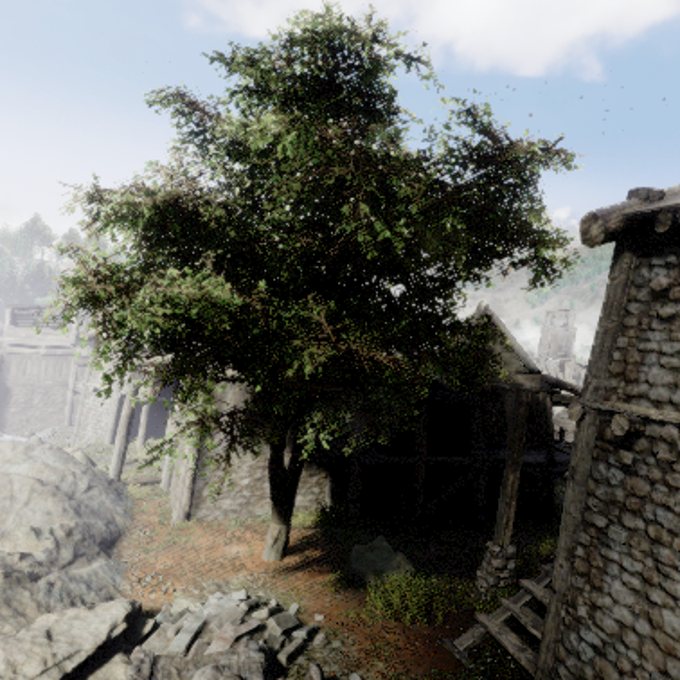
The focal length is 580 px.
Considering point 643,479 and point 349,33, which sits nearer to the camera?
point 643,479

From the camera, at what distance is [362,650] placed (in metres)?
11.1

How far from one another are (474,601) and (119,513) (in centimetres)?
1247

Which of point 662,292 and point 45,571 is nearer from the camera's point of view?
point 662,292

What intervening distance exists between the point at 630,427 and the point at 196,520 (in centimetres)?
1584

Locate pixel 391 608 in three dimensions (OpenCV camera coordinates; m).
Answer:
(1.19, 5.86, 12.76)

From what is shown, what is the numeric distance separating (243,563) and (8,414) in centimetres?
3766

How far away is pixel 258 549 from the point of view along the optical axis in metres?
16.9

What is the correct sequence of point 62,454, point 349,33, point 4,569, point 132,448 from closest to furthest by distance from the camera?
1. point 349,33
2. point 4,569
3. point 62,454
4. point 132,448

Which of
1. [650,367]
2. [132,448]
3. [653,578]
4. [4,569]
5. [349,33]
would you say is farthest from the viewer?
[132,448]

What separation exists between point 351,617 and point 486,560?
3218 millimetres

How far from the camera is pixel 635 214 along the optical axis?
8.21m

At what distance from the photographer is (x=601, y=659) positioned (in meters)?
7.70

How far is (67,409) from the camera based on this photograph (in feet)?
150

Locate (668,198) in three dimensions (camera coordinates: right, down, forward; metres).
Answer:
(4.93, -2.12, 8.09)

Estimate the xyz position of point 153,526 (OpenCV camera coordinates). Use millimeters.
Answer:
(-5912, 5998, 19637)

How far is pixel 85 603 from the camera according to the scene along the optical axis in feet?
42.4

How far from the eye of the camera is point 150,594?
1411cm

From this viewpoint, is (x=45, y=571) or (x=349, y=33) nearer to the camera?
(x=349, y=33)

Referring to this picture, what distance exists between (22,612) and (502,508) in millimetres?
9655

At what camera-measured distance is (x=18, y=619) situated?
11.2 metres

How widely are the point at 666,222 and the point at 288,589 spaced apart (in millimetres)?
11621

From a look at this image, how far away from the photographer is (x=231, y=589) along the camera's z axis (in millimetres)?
14286
